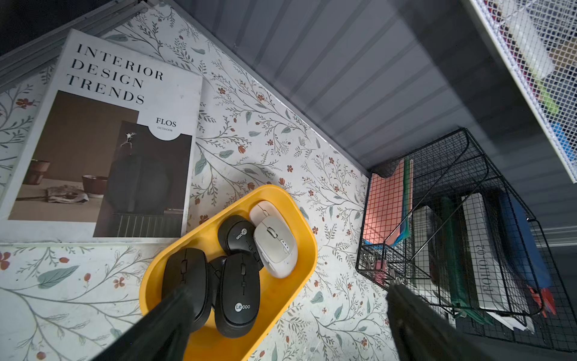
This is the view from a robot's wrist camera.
The distance between the camera and the matte black computer mouse at column 235, row 235 comes out to 324mm.
To line up with the matte black computer mouse at column 235, row 235, the gripper must shift left.
